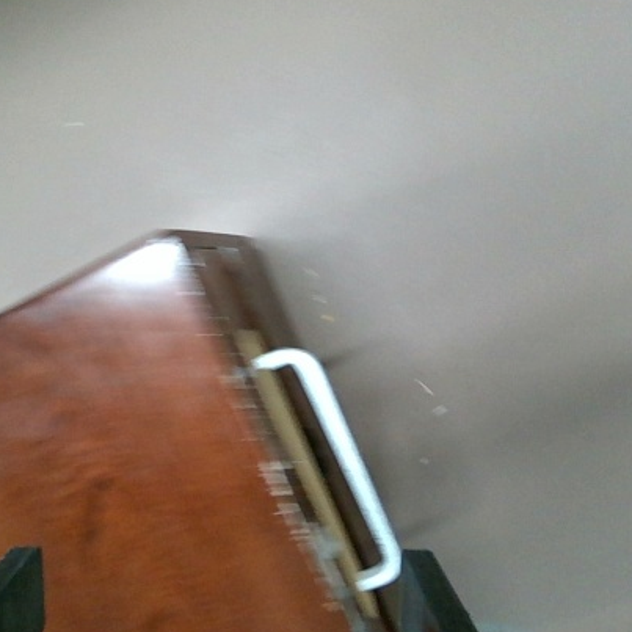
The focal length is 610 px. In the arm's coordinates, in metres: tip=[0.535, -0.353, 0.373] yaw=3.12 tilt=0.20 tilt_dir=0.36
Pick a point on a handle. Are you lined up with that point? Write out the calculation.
Handle: pixel (311, 374)
Going straight down, the gripper lands at: (311, 376)
Error right in the image ≈ 0.000 m
Error up in the image ≈ 0.002 m
Image right, in the arm's axes = (cos(yaw), sin(yaw)) = (cos(3.12), sin(3.12)) = (-1.000, 0.022)
Image up, in the arm's axes = (-sin(yaw), cos(yaw)) = (-0.022, -1.000)
Move = error right · image right + error up · image up = 0.000 · (-1.000, 0.022) + 0.002 · (-0.022, -1.000) = (0.000, -0.002) m
Goal = tip + move = (0.535, -0.353) + (0.000, -0.002) = (0.535, -0.355) m
Distance to move = √(0.000² + (-0.002)²) = 0.002 m
Lined up (within 0.02 m)? 0.002 < 0.02, so yes
